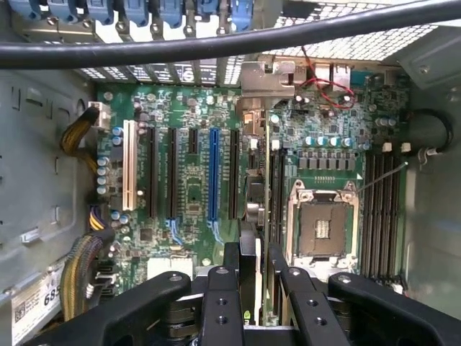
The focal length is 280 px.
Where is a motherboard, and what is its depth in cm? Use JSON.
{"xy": [183, 163], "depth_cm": 28.6}
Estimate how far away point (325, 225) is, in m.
0.297
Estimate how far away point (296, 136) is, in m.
0.291
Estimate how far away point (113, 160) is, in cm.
27.9
